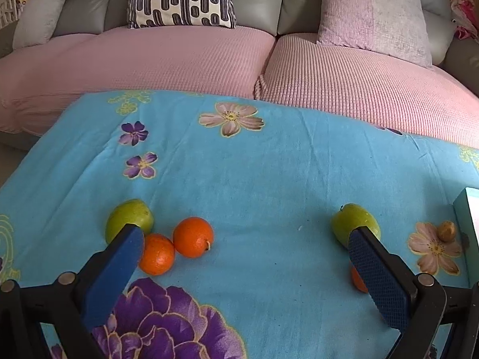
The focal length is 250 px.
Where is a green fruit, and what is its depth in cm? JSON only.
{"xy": [131, 212], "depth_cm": 19.6}
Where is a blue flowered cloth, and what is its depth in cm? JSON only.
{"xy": [267, 311], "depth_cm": 16.3}
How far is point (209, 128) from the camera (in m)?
0.323
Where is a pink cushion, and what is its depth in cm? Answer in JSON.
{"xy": [379, 89], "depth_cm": 44.3}
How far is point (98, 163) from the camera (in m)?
0.262
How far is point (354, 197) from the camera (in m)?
0.251
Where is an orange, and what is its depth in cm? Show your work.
Position in the image: (194, 234)
Opposite edges: (180, 222), (205, 252)
Span in pixels = sqrt((205 - 180)^2 + (252 - 222)^2) = 39 px
Actual span ≈ 3.2 cm
Depth = focal length * actual span / span in pixels = 250 * 3.2 / 39 = 20.5 cm
